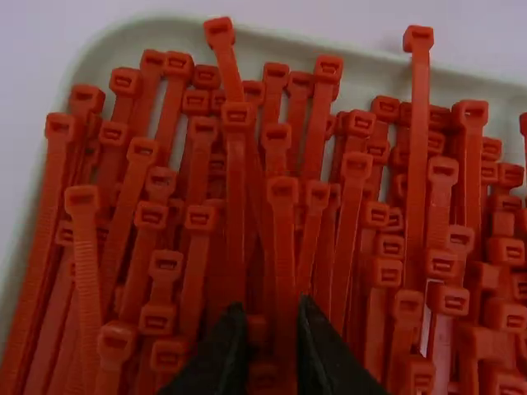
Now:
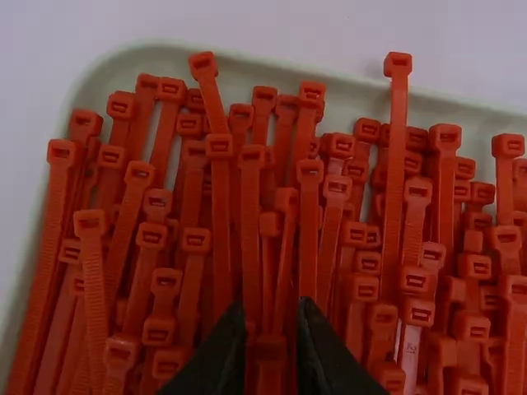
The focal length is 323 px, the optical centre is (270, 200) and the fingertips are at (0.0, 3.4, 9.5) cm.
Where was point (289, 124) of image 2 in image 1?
[303, 102]
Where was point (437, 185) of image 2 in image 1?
[463, 165]
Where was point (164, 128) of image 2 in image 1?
[169, 105]
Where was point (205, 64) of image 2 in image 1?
[222, 30]
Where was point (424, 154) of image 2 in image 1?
[446, 133]
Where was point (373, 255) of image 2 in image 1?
[395, 238]
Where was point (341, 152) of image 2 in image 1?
[360, 130]
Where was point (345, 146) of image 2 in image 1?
[364, 124]
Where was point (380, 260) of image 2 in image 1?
[403, 244]
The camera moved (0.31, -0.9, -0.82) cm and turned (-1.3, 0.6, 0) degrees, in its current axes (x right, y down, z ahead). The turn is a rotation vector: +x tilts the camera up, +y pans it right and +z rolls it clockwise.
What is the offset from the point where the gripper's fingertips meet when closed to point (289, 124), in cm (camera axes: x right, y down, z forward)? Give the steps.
Same point in image 1: (303, 102)
Lens distortion: small
Corrected for the turn = (303, 102) rotated by (1.3, -0.6, 0) degrees = (300, 94)
Parallax in y = 94 - 124 = -30 px
Pixels from centre = 94 - 200 = -106 px
Depth = (focal length * move down - pixels from centre * move ahead) / parallax = (323 * (-0.9) - (-106) * (-0.82)) / (-30) = (-290.7 - 86.92) / (-30) = -377.62 / (-30) = 12.6 cm
Right of the camera = (x - centre x) * depth / focal length = (289 - 270) * 12.6 / 323 = 0.7 cm
Down from the camera = (y - centre y) * depth / focal length = (124 - 200) * 12.6 / 323 = -3.0 cm
From the fingertips = (right, down, depth) - fingertips = (0.7, -3.0, 12.6) - (0.0, 3.4, 9.5) = (0.7, -6.4, 3.1) cm
If I closed now, would that point be between the fingertips? no
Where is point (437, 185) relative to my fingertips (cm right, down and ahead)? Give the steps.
Same point in image 1: (463, 165)
Lens distortion: small
Corrected for the turn = (463, 165) rotated by (1.3, -0.6, 0) degrees = (459, 158)
Parallax in y = 158 - 185 = -27 px
Pixels from centre = 158 - 200 = -42 px
Depth = (focal length * move down - pixels from centre * move ahead) / parallax = (323 * (-0.9) - (-42) * (-0.82)) / (-27) = (-290.7 - 34.44) / (-27) = -325.14 / (-27) = 12.0 cm
Right of the camera = (x - centre x) * depth / focal length = (437 - 270) * 12.0 / 323 = 6.2 cm
Down from the camera = (y - centre y) * depth / focal length = (185 - 200) * 12.0 / 323 = -0.6 cm
From the fingertips = (right, down, depth) - fingertips = (6.2, -0.6, 12.0) - (0.0, 3.4, 9.5) = (6.2, -4.0, 2.5) cm
If I closed now, would that point be between the fingertips? no
